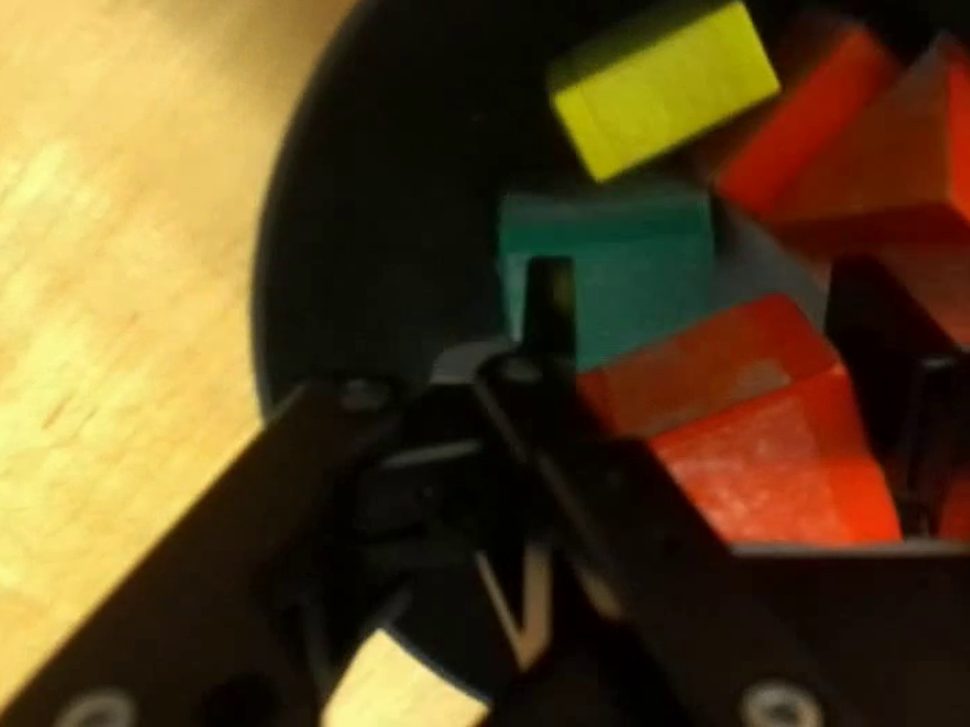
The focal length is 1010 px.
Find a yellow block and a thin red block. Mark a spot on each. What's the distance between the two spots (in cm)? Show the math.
Yellow block: pixel (670, 75), depth: about 17.5 cm
Thin red block: pixel (835, 61), depth: about 17.9 cm
Gap in the image plane: about 3.0 cm
Depth gap = 17.9 - 17.5 = 0.4 cm
Straight-line distance = sqrt(gap in the image plane^2 + depth gap^2) = sqrt(3.0^2 + 0.4^2) = 3.0 cm
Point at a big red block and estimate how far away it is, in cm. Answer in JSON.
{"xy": [938, 192], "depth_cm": 15.1}
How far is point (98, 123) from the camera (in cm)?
20.9
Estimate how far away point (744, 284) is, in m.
0.19
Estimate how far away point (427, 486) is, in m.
0.12
